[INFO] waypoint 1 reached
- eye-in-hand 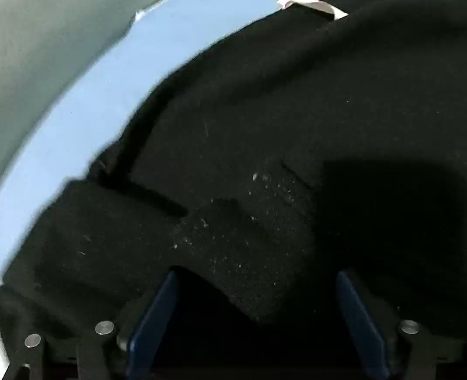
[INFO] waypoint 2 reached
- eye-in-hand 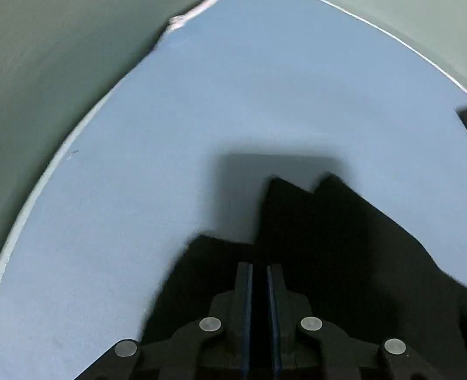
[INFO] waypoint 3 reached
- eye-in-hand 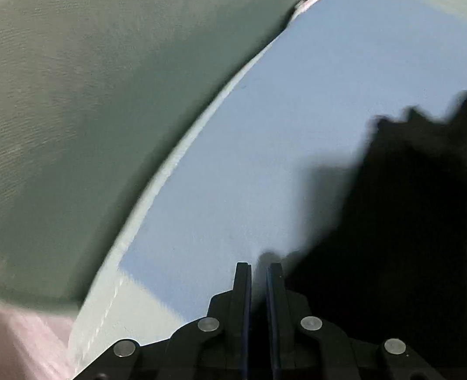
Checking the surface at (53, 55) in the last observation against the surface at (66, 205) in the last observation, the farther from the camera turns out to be the surface at (66, 205) in the last observation.
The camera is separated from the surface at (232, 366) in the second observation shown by 6.5 centimeters.
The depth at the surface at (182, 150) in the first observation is 14.4 centimeters.
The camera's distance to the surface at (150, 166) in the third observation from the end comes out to 14.7 centimeters.
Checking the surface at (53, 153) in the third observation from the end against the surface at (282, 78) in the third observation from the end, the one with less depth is the surface at (282, 78) in the third observation from the end.
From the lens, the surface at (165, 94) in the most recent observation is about 21.1 centimeters away.
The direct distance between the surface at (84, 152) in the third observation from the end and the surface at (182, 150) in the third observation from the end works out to 10.8 centimeters.
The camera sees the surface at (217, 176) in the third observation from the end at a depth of 13.2 centimeters.
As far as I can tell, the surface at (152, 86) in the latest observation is 19.6 centimeters from the camera.
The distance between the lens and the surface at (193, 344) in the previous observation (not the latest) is 7.0 centimeters.
